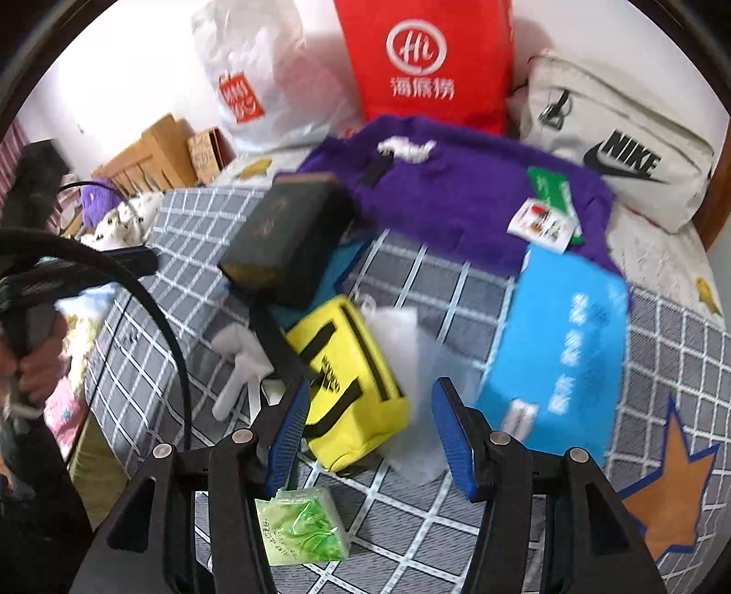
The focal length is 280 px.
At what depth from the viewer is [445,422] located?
9.4cm

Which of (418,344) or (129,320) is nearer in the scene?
(418,344)

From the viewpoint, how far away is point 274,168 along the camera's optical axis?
0.41m

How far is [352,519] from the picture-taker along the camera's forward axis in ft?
0.50

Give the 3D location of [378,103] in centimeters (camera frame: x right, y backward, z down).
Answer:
(1.2, -35.6, -32.7)

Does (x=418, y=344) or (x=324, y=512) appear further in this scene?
(x=418, y=344)

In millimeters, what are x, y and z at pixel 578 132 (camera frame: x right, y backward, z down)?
(260, -226, -224)

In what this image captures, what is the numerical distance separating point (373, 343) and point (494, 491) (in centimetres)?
11.5

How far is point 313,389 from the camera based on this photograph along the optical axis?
17.0 cm

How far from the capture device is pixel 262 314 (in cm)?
24.1

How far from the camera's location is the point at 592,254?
0.643 feet

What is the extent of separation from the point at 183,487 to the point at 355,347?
11.7cm

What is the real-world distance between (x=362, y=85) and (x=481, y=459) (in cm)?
48.1

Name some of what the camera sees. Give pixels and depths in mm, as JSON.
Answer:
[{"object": "yellow pouch", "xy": [346, 389], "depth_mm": 151}, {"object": "checked bed cover", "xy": [457, 525], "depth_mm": 139}, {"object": "dark book", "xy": [286, 238], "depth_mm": 211}]

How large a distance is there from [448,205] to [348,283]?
138 millimetres

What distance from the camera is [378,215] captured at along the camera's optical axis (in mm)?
263

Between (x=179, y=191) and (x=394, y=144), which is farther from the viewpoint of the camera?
(x=179, y=191)

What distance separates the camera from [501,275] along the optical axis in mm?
229
